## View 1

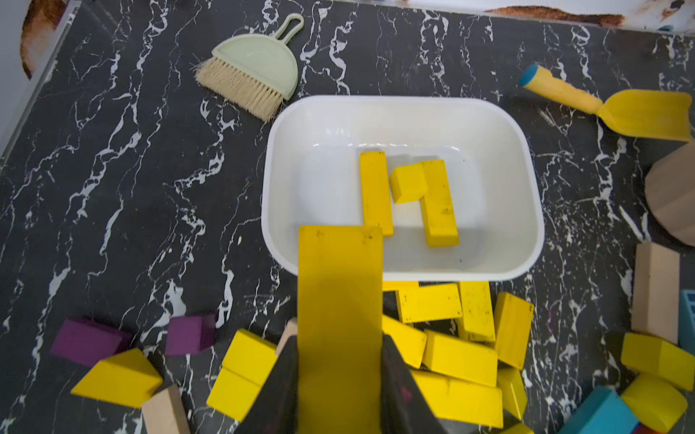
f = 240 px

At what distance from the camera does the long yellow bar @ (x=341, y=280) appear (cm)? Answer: The camera is 8.7 cm from the long yellow bar @ (x=341, y=280).
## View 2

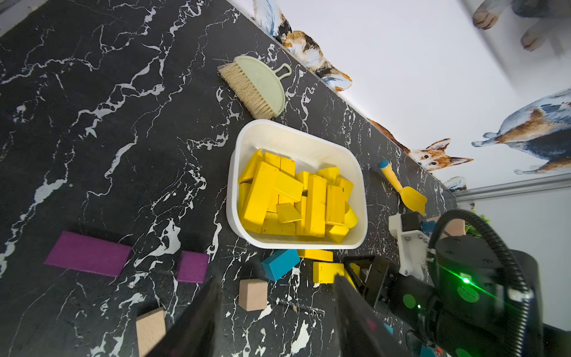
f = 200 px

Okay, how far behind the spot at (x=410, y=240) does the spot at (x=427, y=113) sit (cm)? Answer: Depth difference is 23.2 cm.
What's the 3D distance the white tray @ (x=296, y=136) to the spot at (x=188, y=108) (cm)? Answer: About 16.7 cm, straight-line.
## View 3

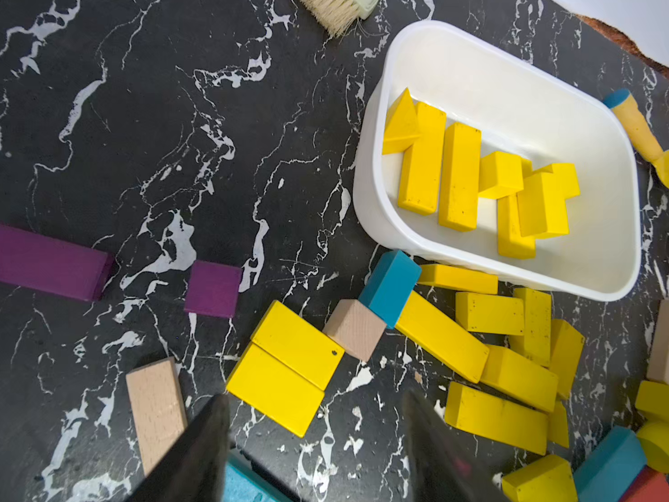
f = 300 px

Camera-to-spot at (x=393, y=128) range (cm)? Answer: Approximately 23.7 cm.
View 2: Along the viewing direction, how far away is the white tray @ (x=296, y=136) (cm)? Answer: Depth: 31.7 cm.
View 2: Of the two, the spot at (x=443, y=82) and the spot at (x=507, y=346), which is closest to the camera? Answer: The spot at (x=507, y=346) is closest.
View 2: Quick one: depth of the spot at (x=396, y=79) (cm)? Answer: The camera is 47.1 cm from the spot at (x=396, y=79).
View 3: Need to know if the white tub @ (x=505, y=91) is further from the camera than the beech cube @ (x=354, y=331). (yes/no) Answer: Yes
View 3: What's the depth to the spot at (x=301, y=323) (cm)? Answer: The spot at (x=301, y=323) sits about 21.1 cm away.
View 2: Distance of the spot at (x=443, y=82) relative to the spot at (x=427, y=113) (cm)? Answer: It comes to 8.8 cm.
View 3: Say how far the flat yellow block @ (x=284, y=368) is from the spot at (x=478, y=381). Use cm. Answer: Roughly 15.8 cm.
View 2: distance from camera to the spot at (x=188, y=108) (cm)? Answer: I'd estimate 29.9 cm.
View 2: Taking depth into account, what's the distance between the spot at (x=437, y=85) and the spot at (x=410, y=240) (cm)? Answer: Roughly 36.9 cm in a straight line.
